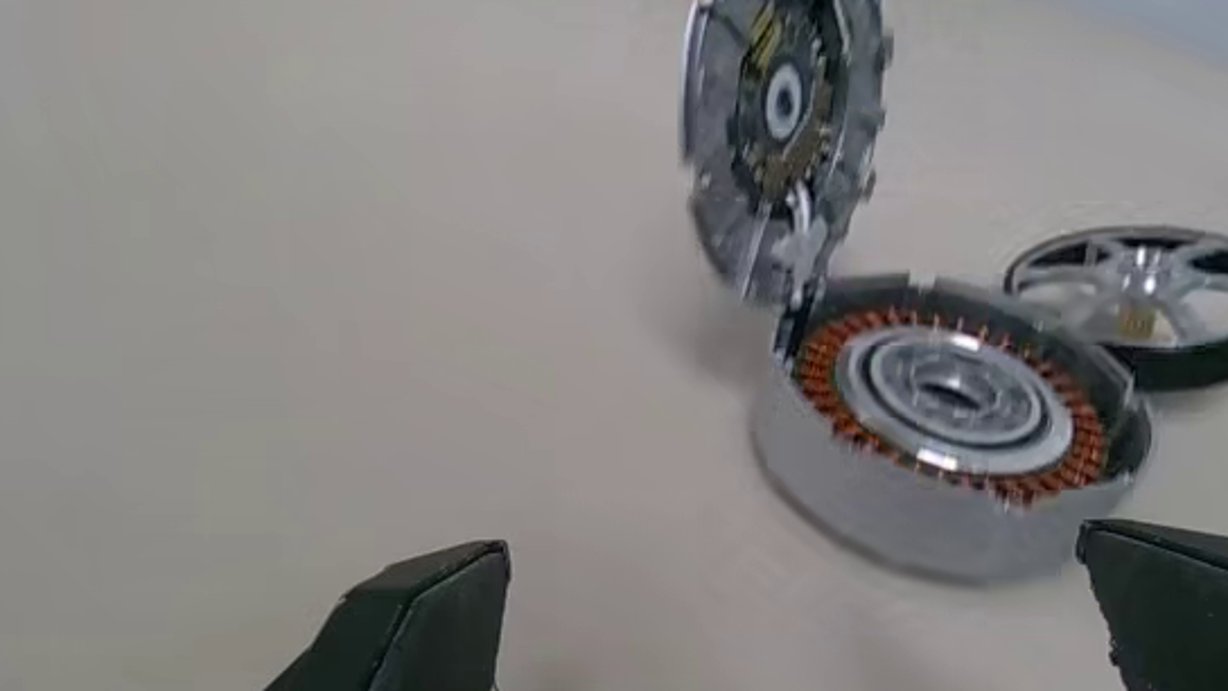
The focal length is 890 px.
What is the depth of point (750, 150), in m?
0.195
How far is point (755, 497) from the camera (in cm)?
20.6
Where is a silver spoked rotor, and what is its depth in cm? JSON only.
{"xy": [786, 46], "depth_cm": 19.7}
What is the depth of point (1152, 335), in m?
0.262
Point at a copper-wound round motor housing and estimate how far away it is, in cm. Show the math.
Pixel: (942, 430)
Edges: (786, 348), (1109, 510)
Size in the image = sqrt((1109 - 786)^2 + (510 - 348)^2) = 361 px
Physical size: about 8.2 cm
Depth = focal length * physical size / size in the image = 890 * 8.2 / 361 = 20.2 cm
